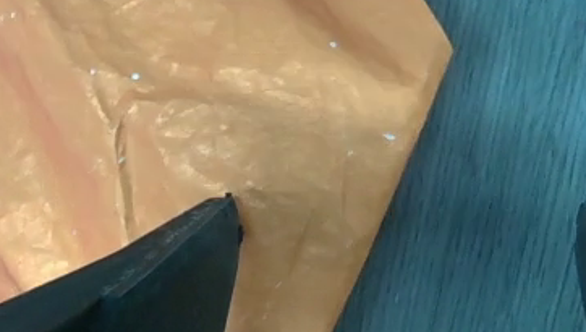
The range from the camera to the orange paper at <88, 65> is 17 cm.
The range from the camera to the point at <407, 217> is 20 cm.
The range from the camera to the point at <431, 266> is 19 cm.
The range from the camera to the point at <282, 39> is 16 cm.
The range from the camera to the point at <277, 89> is 16 cm.
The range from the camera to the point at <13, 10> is 18 cm.
